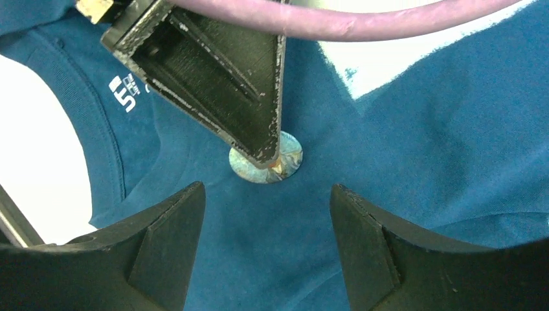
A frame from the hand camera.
### Is the small round disc at (283, 168) left or right of the gripper, and by how much (inches)?
right: 0.4 inches

### How far must the jaws travel forward to reach the level of the small round disc at (283, 168) (inches)?
0.7 inches

